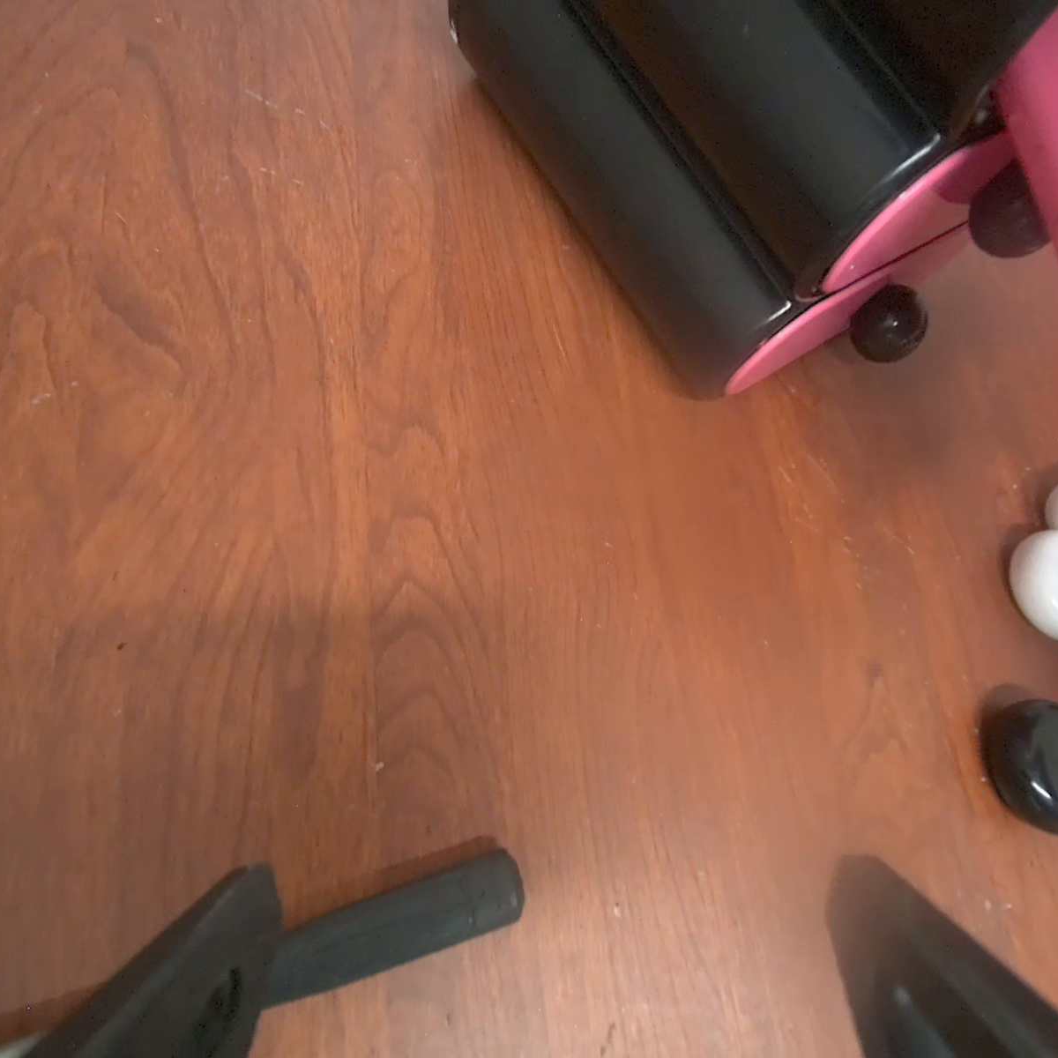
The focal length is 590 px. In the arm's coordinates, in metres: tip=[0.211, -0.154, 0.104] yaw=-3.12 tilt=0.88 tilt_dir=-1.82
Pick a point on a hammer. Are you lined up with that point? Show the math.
Hammer: pixel (394, 925)
Going straight down, the gripper lands at: (464, 833)
Error right in the picture ≈ -0.020 m
Error up in the picture ≈ -0.021 m
Picture right, in the arm's axes = (cos(yaw), sin(yaw)) = (cos(-3.12), sin(-3.12)) = (-1.000, -0.022)
Picture up, in the arm's axes = (-sin(yaw), cos(yaw)) = (0.022, -1.000)
Move = error right × picture right + error up × picture up = -0.020 × (-1.000, -0.022) + (-0.021) × (0.022, -1.000) = (0.020, 0.021) m
New position = tip + move = (0.211, -0.154) + (0.020, 0.021) = (0.231, -0.133) m
Length of the move = √(0.020² + 0.021²) = 0.029 m
Lined up (within 0.02 m)? 0.029 ≥ 0.02, so no
